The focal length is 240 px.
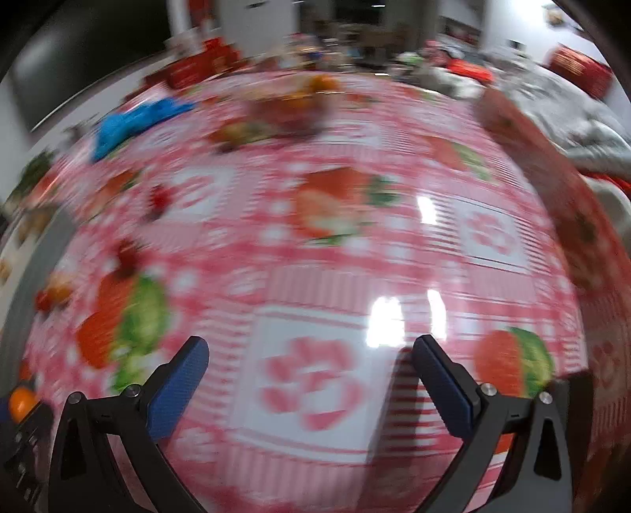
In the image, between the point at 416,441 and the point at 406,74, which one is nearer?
the point at 416,441

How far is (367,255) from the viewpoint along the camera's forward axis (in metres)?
0.141

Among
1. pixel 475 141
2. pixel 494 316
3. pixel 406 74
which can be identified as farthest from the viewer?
pixel 406 74

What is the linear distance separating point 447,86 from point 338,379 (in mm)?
2043

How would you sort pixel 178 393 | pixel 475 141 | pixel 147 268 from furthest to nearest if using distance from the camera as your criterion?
1. pixel 475 141
2. pixel 147 268
3. pixel 178 393

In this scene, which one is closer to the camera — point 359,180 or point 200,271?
point 200,271

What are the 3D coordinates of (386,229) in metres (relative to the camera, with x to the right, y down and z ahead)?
(0.051, -0.026, 0.152)

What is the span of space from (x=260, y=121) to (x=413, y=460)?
0.970 ft

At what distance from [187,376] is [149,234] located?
0.125 meters

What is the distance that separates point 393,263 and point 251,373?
0.327ft

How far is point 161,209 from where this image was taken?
16.6cm

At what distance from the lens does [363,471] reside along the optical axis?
0.078m

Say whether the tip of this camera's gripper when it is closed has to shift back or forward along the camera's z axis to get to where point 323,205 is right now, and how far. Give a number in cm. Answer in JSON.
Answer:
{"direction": "forward", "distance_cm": 3.6}

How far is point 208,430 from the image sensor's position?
8.9 cm

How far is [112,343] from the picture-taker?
0.110 m

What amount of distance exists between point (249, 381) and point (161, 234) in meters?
0.125

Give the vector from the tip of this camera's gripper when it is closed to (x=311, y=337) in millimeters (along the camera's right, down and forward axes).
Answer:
(0, -4, -14)

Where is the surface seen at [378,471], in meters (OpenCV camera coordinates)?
(0.031, 0.091, 0.078)

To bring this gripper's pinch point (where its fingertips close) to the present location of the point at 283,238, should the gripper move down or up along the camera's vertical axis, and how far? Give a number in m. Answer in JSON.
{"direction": "up", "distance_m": 0.056}

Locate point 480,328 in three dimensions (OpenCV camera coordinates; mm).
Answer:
(101, 35, 113)

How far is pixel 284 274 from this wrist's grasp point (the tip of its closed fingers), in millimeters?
37

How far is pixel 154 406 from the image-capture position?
58mm

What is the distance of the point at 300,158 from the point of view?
20.0cm

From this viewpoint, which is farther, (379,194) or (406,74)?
(406,74)

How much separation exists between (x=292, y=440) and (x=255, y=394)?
0.091 feet

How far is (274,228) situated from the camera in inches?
6.07

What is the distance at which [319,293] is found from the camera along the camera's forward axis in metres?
0.129
